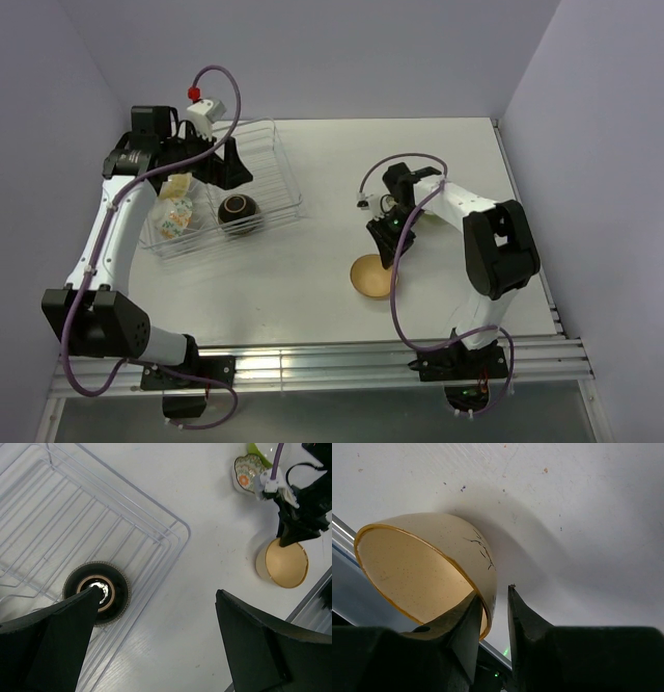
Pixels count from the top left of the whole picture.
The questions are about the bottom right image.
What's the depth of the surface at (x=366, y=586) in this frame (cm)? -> 37.2 centimetres
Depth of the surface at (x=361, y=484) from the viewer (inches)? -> 7.7 inches
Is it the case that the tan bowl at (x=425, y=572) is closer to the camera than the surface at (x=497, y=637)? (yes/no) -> yes
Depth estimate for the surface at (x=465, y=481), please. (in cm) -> 14.7 centimetres
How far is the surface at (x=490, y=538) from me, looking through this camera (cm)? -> 17.3 centimetres
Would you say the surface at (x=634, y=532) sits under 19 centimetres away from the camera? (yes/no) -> yes
